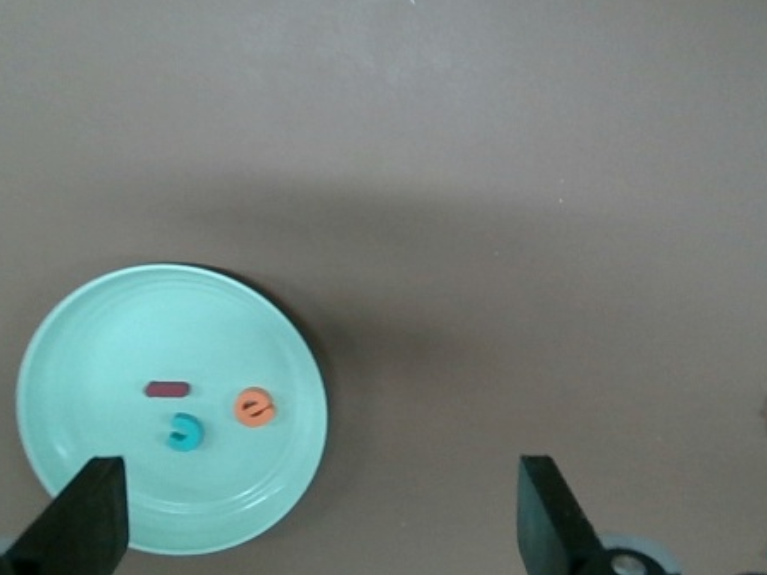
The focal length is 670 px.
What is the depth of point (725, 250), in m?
0.427
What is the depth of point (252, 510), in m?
0.437
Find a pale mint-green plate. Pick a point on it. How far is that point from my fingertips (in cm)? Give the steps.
Where the fingertips would meet: at (324, 470), depth ~ 16.4 cm
Pale mint-green plate: at (161, 322), depth ~ 43.1 cm
Forward = object depth - fingertip depth = 43.1 - 16.4 = 26.7 cm
Right of the fingertips ~ -12.3 cm
Down from the fingertips ~ 0.5 cm
Straight-line distance = sqrt(forward**2 + right**2 + down**2) = sqrt(26.7**2 + (-12.3)**2 + 0.5**2) = 29.4 cm
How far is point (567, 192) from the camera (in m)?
0.422
